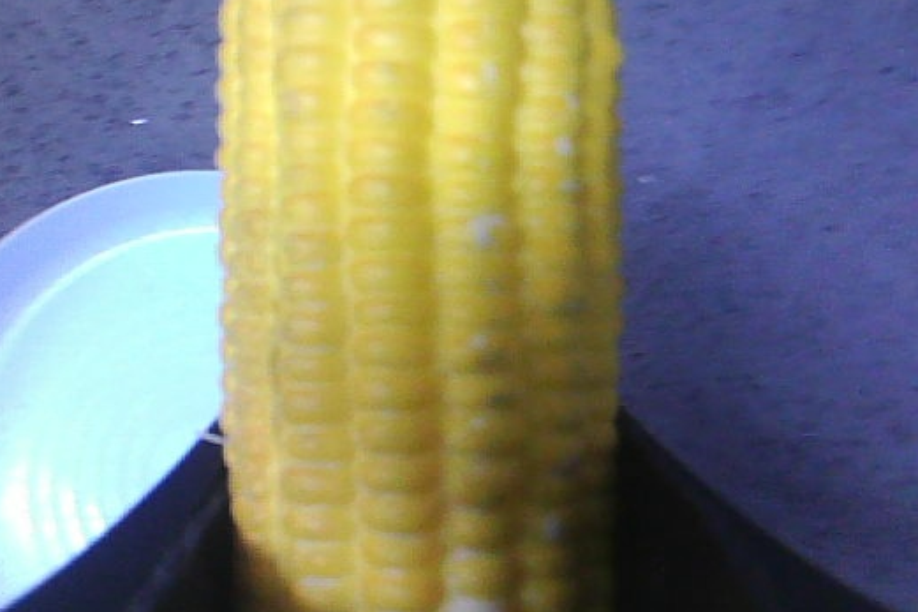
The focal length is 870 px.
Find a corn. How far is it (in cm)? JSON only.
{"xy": [420, 57], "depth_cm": 8.1}
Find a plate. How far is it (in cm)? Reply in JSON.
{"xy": [55, 383], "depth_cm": 27.4}
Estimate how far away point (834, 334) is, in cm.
27.2
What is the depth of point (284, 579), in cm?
7.8
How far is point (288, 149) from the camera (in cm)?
8.4
